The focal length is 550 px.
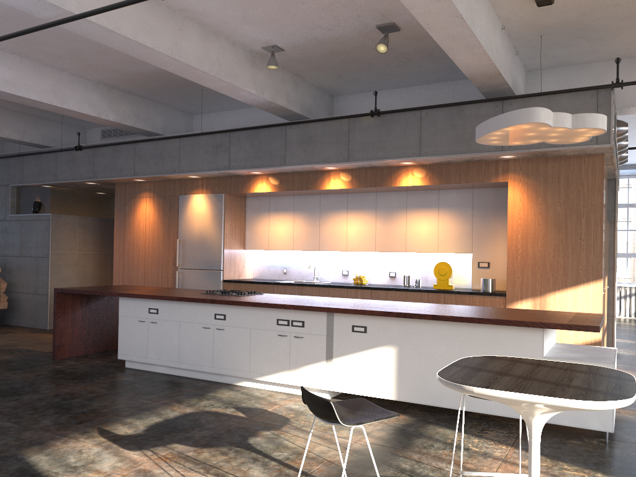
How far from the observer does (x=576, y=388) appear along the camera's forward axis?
229cm

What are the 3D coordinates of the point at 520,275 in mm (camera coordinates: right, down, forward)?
(2194, 306, 6751)

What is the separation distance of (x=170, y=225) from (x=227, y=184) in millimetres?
1377

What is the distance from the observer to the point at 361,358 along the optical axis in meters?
5.41

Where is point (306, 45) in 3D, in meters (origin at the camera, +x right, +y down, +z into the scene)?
(-0.42, -2.44, 6.53)

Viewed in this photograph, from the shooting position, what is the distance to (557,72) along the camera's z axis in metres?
7.12

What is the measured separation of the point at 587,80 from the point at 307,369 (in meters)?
5.00

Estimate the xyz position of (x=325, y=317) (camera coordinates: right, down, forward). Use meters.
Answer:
(-0.17, 0.68, 5.60)

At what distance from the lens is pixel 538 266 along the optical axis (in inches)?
262

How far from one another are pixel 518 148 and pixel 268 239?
4443mm

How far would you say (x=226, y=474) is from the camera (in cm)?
368

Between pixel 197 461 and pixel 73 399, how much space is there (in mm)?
2271

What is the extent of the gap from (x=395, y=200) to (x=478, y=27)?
3.41m

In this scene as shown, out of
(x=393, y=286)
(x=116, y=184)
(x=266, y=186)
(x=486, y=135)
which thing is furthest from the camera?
(x=116, y=184)

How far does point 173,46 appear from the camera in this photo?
5.62 m

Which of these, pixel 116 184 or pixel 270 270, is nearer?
pixel 270 270

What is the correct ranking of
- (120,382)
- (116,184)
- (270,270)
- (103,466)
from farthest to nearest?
1. (116,184)
2. (270,270)
3. (120,382)
4. (103,466)

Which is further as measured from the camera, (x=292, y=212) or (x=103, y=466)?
(x=292, y=212)

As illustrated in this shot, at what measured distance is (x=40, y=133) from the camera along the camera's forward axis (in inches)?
411

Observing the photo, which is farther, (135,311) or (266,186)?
(266,186)

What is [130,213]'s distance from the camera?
32.5 feet

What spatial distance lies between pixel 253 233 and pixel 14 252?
16.5 ft

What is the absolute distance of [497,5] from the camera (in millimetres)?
5406
